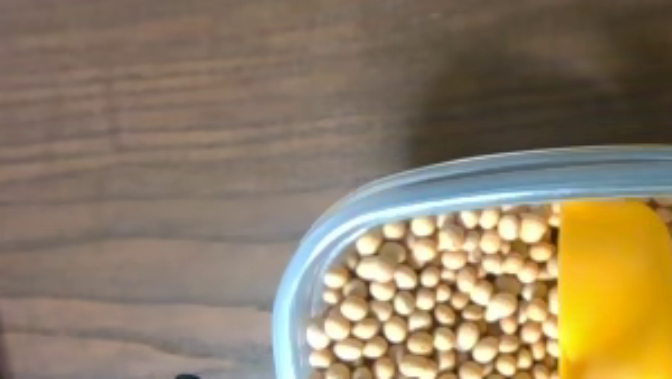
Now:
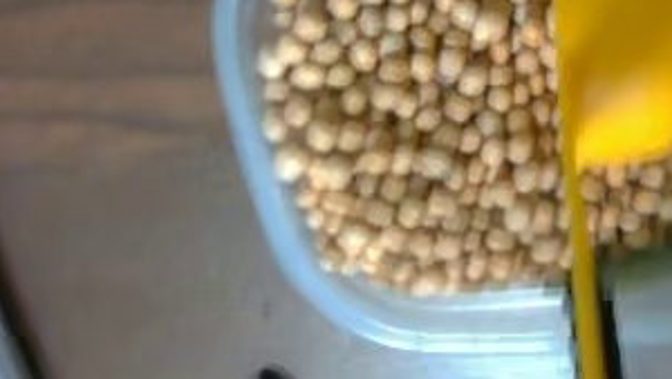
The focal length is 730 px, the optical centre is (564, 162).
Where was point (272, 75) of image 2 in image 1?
[318, 346]
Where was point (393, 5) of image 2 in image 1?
[422, 288]
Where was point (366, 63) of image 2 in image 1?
[397, 337]
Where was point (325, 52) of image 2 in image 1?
[365, 329]
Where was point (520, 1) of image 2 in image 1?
[528, 281]
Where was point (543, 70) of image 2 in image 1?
[545, 339]
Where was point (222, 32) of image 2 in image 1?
[280, 310]
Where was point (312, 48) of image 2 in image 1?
[354, 325]
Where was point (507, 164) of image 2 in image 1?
out of view
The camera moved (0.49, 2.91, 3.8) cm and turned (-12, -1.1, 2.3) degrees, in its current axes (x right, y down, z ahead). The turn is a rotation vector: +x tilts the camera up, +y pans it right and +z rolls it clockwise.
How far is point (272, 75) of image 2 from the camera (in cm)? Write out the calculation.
In image 1: (318, 346)
Lens distortion: small
With the camera's turn undone = (318, 346) rotated by (12, 1.1, -2.3) degrees = (345, 198)
Shift in y = 198 - 75 = 123 px
Pixels from centre = 198 - 162 = 36 px
Depth = (focal length * move down - pixels from centre * move ahead) / shift = (730 * 2.91 - 36 * 3.8) / 123 = (2124.3 - 136.8) / 123 = 1987.5 / 123 = 16.2 cm
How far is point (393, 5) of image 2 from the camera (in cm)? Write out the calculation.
In image 1: (422, 288)
Lens distortion: small
With the camera's turn undone = (422, 288) rotated by (12, 1.1, -2.3) degrees = (441, 139)
Shift in y = 139 - 5 = 134 px
Pixels from centre = 139 - 162 = -23 px
Depth = (focal length * move down - pixels from centre * move ahead) / shift = (730 * 2.91 - (-23) * 3.8) / 134 = (2124.3 - (-87.4)) / 134 = 2211.7 / 134 = 16.5 cm
